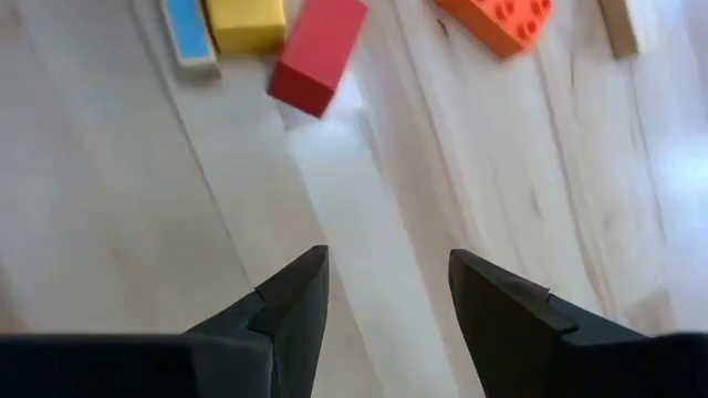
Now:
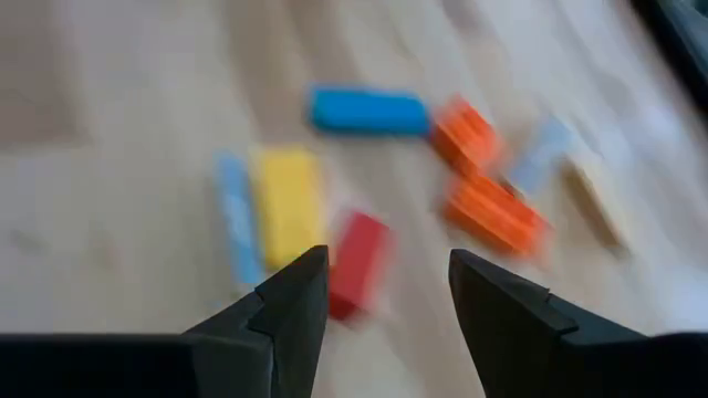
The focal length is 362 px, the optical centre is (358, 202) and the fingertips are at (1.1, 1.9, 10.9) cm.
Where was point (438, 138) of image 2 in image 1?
out of view
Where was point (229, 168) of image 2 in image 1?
out of view
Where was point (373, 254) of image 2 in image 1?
[352, 43]
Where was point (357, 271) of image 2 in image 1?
[333, 59]
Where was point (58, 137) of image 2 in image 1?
out of view
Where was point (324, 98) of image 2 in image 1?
out of view
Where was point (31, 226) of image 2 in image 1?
out of view
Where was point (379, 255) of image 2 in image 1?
[357, 41]
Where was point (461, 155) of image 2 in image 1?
out of view
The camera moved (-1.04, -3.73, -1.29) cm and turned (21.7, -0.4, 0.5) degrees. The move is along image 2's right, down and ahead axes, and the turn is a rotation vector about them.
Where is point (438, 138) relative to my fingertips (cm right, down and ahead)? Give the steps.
In image 1: out of view, so can't triangulate
Estimated depth ≈ 24.2 cm
Right of the camera = (x - centre x) * depth / focal length = (438 - 358) * 24.2 / 362 = 5.3 cm
Down from the camera = (y - centre y) * depth / focal length = (138 - 202) * 24.2 / 362 = -4.3 cm
Offset = (right, down, depth) - fingertips = (5.3, -4.3, 24.2) - (1.1, 1.9, 10.9) = (4.2, -6.2, 13.3) cm
Would closing now pinch that exact spot? no
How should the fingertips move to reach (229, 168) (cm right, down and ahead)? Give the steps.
In image 1: out of view, so can't triangulate
Estimated depth ≈ 19.5 cm
Right of the camera = (x - centre x) * depth / focal length = (229 - 358) * 19.5 / 362 = -6.9 cm
Down from the camera = (y - centre y) * depth / focal length = (168 - 202) * 19.5 / 362 = -1.8 cm
Offset = (right, down, depth) - fingertips = (-6.9, -1.8, 19.5) - (1.1, 1.9, 10.9) = (-8.0, -3.7, 8.6) cm
Would closing now pinch that exact spot? no
